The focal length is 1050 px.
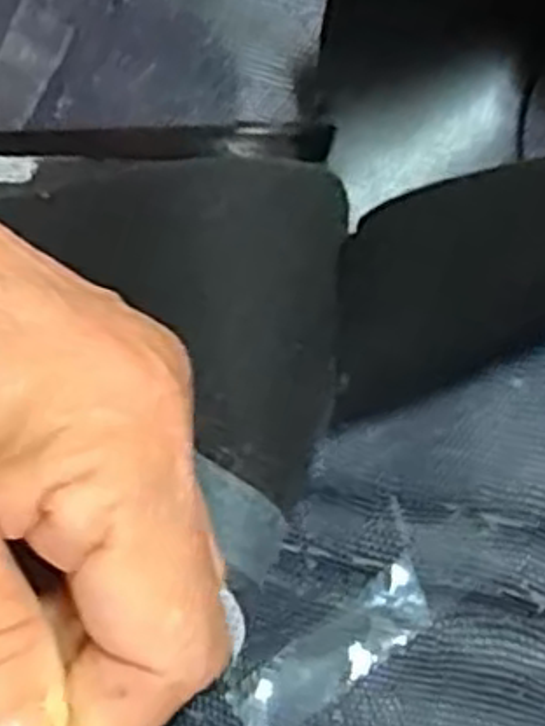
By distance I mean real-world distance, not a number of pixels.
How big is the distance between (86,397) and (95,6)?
177 millimetres

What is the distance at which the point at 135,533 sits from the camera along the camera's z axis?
141mm

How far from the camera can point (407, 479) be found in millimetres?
248

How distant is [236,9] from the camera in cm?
28.0

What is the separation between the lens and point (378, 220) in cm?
20.7

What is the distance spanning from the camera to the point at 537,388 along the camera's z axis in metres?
0.251

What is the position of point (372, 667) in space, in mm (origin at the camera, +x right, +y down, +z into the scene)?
(22, 67, 226)

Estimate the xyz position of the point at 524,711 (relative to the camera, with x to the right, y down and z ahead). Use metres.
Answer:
(0.055, 0.076, 0.221)

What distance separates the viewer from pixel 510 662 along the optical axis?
8.84 inches

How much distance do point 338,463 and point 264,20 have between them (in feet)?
0.382

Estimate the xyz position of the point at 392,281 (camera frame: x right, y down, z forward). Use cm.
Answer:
(2.4, -1.6, 21.4)

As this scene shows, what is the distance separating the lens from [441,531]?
233 mm

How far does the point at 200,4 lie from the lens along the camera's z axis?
28.0 centimetres

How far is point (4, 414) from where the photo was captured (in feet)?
0.444

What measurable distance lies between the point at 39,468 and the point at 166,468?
17 millimetres
